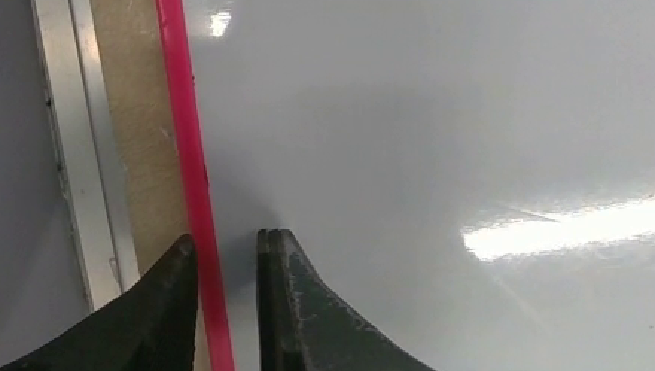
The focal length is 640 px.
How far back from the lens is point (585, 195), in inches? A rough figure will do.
approx. 6 inches
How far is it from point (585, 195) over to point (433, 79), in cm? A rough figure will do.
approx. 5 centimetres
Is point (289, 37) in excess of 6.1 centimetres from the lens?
yes
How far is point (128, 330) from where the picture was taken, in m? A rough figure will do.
approx. 0.09 metres
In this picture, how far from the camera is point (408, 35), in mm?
approx. 144 millimetres
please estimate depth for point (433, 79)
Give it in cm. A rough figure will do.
approx. 15 centimetres
